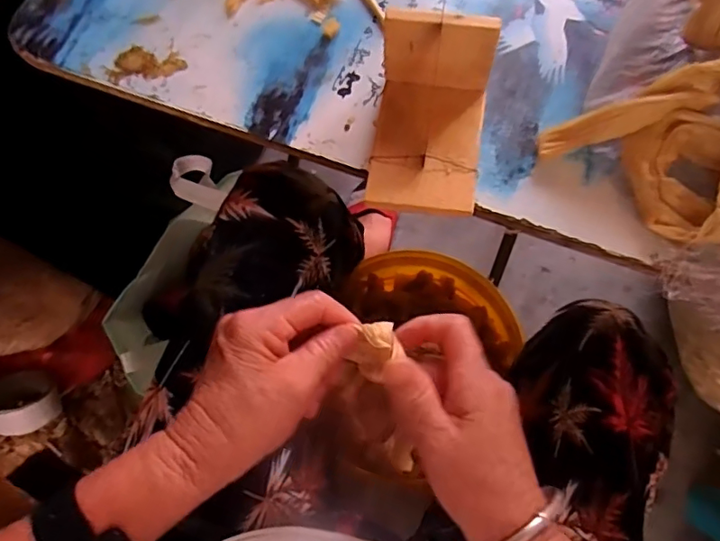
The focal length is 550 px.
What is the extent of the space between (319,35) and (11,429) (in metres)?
0.632

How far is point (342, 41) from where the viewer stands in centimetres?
42.2

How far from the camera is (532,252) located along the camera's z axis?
848 mm

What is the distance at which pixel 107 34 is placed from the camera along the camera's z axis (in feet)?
1.439

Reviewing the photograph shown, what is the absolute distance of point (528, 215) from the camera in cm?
37.2

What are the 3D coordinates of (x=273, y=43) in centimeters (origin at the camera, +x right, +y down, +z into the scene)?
(-6.5, -17.3, 42.4)

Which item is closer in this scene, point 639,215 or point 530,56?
point 639,215

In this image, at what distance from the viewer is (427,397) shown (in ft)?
1.001

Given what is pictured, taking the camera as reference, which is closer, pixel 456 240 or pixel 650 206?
pixel 650 206

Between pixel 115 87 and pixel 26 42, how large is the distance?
8.7cm

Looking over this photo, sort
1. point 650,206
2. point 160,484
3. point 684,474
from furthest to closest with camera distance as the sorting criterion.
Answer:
1. point 684,474
2. point 650,206
3. point 160,484

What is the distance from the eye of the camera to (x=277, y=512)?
1.289 feet

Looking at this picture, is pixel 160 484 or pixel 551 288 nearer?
pixel 160 484

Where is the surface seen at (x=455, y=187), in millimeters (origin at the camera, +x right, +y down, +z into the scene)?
(65, -56, 367)

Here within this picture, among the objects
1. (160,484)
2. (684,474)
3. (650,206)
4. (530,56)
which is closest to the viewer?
(160,484)

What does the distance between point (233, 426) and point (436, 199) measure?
18.9 cm

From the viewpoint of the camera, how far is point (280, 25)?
16.93 inches

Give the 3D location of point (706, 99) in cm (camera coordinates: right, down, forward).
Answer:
(22.5, -11.1, 34.8)

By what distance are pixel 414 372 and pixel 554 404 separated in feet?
0.667

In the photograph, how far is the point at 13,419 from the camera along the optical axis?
0.714 m

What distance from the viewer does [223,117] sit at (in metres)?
0.407

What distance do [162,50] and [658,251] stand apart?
388 mm

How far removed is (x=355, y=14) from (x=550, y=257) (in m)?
0.539
